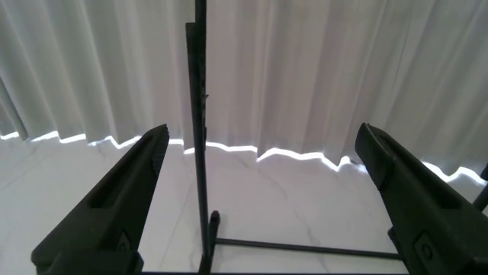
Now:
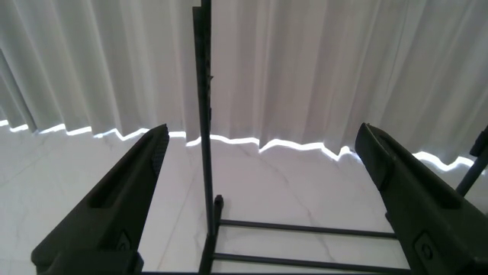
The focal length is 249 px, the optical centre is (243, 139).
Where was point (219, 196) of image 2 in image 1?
[215, 212]
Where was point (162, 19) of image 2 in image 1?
[158, 26]
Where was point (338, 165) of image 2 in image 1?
[338, 176]
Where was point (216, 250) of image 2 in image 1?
[212, 271]
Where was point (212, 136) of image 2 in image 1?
[209, 143]
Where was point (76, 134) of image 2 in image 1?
[70, 142]
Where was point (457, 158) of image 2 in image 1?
[459, 168]
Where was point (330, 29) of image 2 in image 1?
[332, 38]
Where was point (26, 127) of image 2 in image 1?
[16, 134]
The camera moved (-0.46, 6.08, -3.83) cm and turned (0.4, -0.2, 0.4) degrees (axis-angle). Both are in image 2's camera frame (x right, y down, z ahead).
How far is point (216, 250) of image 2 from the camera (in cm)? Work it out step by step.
Match in image 1: (212, 271)
Lens distortion: small
Without the rotation = (212, 271) rotated by (-0.4, 0.2, -0.4) degrees = (214, 273)
Disparity in y = 273 - 250 = 23 px
Pixels from centre = 273 - 139 = 134 px
Depth = (focal length * move down - pixels from centre * move ahead) / disparity = (249 * 6.08 - 134 * (-3.83)) / 23 = (1513.92 - (-513.22)) / 23 = 2027.14 / 23 = 88.1 cm
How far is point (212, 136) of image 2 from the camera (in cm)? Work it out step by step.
Match in image 1: (209, 143)
Lens distortion: small
Without the rotation = (209, 143) rotated by (-0.4, 0.2, -0.4) degrees = (210, 145)
Disparity in y = 145 - 136 = 9 px, too small to triangulate
Depth ≈ 144.4 cm
